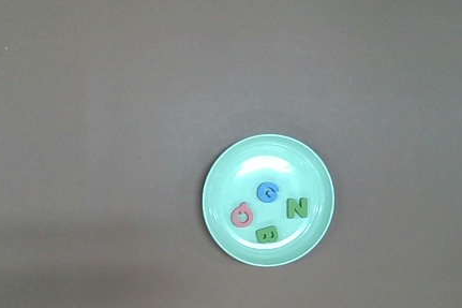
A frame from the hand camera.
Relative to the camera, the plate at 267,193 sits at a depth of 63.2 cm.
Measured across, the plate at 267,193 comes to 19.6 cm.
